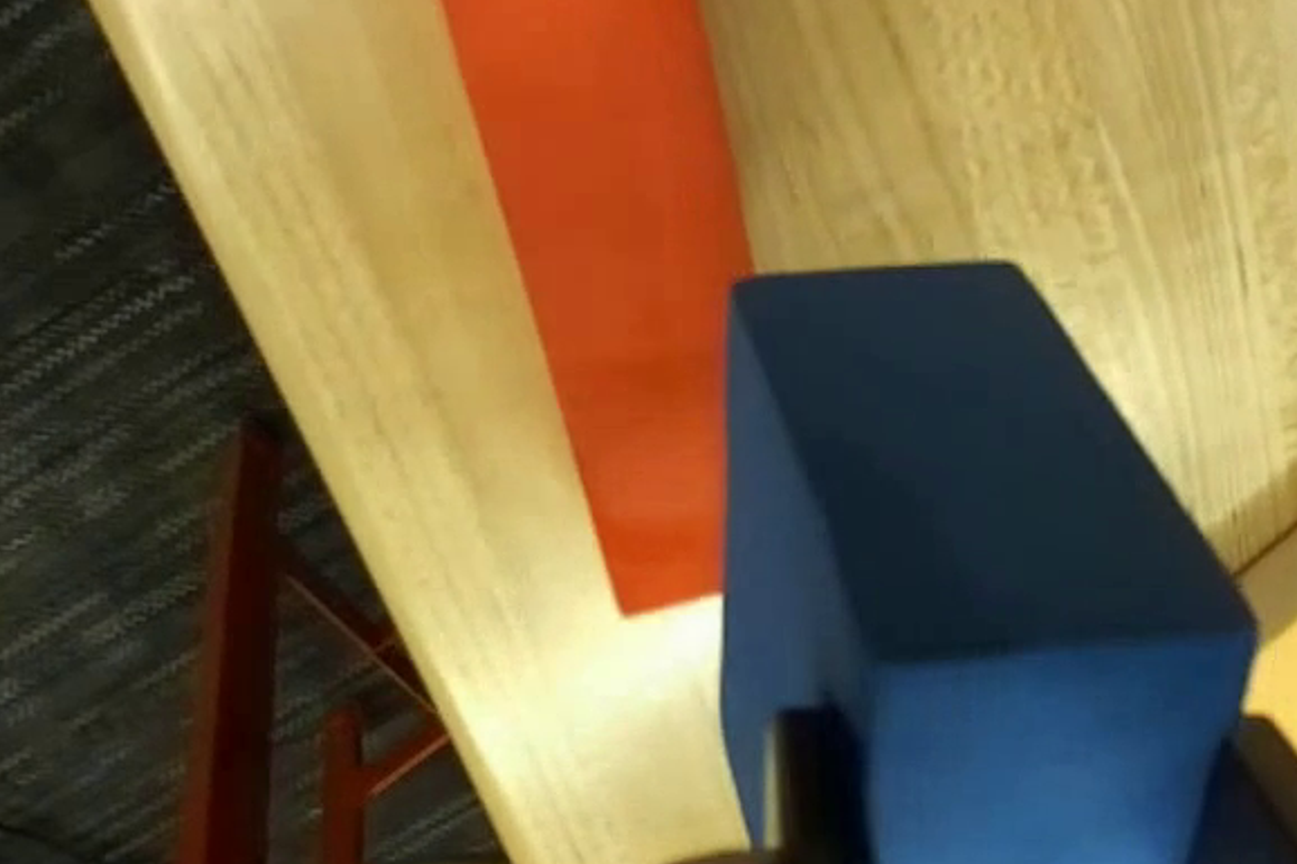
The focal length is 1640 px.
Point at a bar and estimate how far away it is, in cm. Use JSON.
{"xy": [613, 216], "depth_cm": 25.7}
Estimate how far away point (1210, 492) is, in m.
0.341
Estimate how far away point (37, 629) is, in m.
1.393
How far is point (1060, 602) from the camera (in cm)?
14.9
